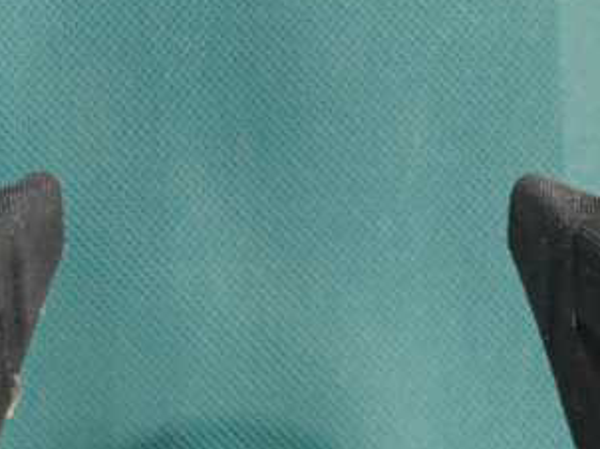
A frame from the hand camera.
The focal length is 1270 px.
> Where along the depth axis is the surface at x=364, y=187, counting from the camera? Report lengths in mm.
229 mm
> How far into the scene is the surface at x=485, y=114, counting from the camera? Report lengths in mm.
230 mm
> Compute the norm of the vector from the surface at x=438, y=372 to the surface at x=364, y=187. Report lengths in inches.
1.4 in
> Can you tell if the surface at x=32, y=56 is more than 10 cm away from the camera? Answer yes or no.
yes
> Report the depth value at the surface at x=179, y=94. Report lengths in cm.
22.6 cm
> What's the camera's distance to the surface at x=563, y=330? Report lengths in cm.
14.5 cm
